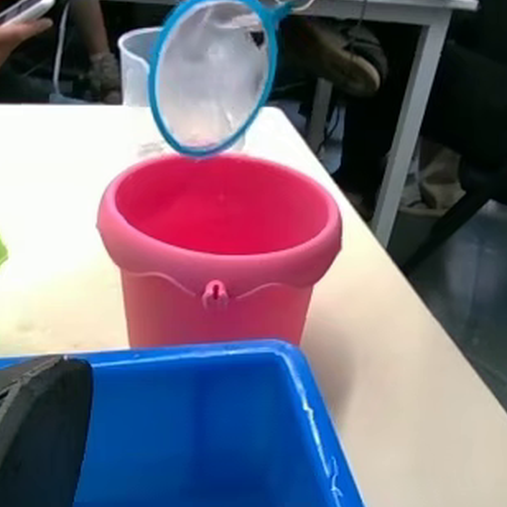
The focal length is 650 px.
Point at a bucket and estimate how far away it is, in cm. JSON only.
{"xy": [191, 282], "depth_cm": 25.7}
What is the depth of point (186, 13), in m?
0.293
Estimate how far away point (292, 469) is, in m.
0.223
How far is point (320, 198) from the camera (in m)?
0.310
